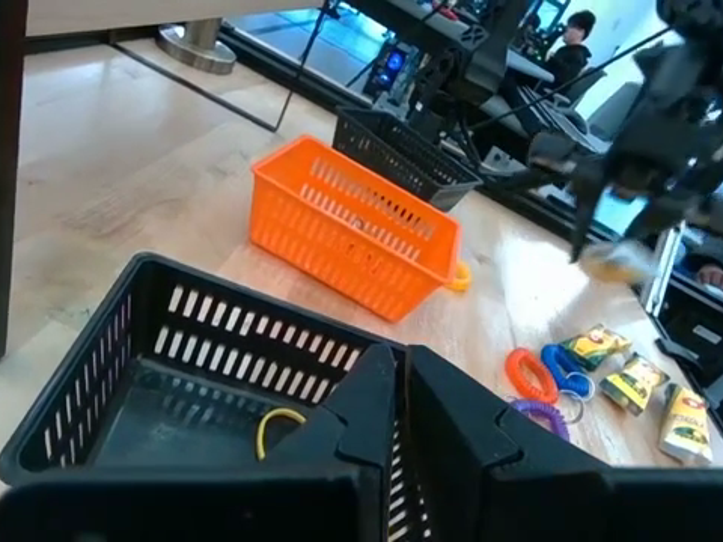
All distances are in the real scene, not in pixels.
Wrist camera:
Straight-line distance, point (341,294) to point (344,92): forty-eight centimetres.
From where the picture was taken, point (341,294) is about thirty-six centimetres away.
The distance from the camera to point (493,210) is sixty-nine centimetres.
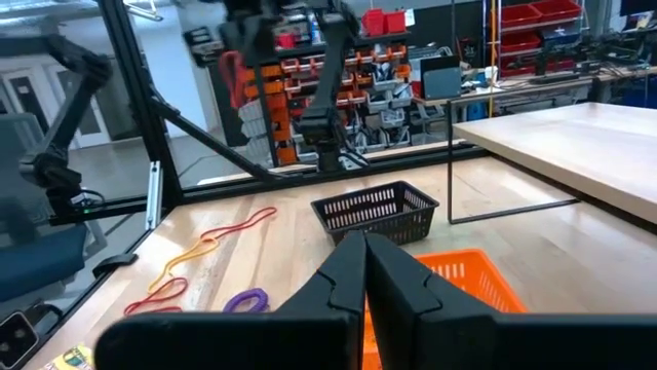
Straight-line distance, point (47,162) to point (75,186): seven centimetres.
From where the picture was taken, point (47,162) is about sixty-six centimetres away.
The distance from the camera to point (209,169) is three hundred four centimetres.
